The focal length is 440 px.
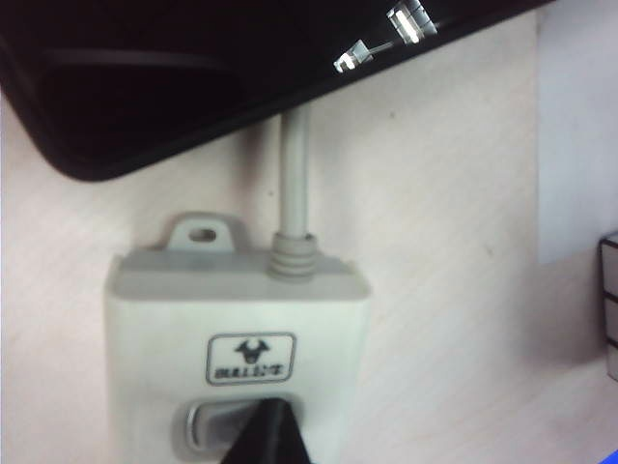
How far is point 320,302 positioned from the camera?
0.311 ft

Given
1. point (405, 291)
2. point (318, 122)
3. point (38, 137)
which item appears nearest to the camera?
point (38, 137)

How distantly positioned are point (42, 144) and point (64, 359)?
6.4 centimetres

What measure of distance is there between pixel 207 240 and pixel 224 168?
0.02m

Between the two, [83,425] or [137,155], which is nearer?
[137,155]

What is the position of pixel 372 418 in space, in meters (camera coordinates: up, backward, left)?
(-0.057, -0.136, -0.017)

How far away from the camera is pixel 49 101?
0.06m

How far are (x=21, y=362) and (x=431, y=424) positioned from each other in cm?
11.8

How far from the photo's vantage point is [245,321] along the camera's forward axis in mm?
91

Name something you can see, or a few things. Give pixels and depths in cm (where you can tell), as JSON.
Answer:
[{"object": "black phone", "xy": [174, 77]}, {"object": "logo badge", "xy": [251, 360], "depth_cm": 9.4}, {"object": "grey cord", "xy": [293, 185]}, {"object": "button", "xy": [209, 425], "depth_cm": 9.5}]

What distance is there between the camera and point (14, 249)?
9.3 cm

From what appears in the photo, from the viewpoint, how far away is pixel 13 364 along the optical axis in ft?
0.34

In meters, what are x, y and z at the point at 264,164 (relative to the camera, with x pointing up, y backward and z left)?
(0.015, -0.097, 0.012)

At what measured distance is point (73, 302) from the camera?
101 mm

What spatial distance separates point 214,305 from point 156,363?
1.7 cm

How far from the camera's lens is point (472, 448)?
0.496 feet

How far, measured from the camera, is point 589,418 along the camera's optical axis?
0.518ft

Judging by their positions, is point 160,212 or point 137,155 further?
point 160,212
